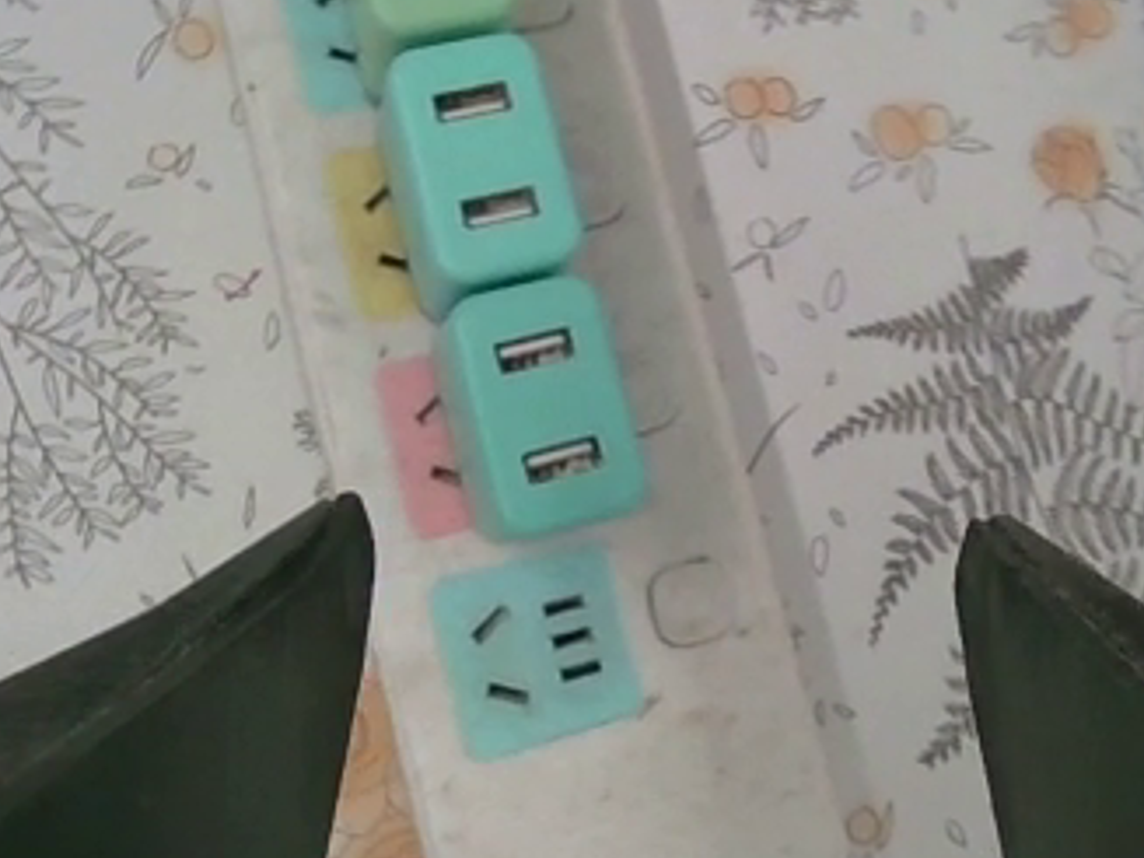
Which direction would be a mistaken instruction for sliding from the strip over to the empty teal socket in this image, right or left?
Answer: right
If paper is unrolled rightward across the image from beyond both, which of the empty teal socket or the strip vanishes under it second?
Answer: the strip
